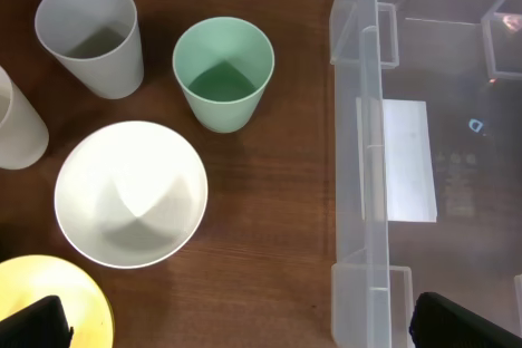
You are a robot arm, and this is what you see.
(1) If someone said the camera shows the white cup at (85, 17) on the gripper's left, would you disagree or agree? Return JSON.
Solution: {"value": "agree"}
(2) If the white bowl at (133, 185) swapped spots with whatever lies at the centre of the frame, would the centre item head left or right? Return JSON.
Solution: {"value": "left"}
(3) With left and right reversed by mistake, which of the white cup at (85, 17) or the green cup at (224, 57) would be picked as 'the one on the left'? Return JSON.
Solution: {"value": "the green cup"}
(4) Which direction, left or right, would a camera pan that heads toward the white bowl at (133, 185)? Return JSON.
Solution: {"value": "left"}
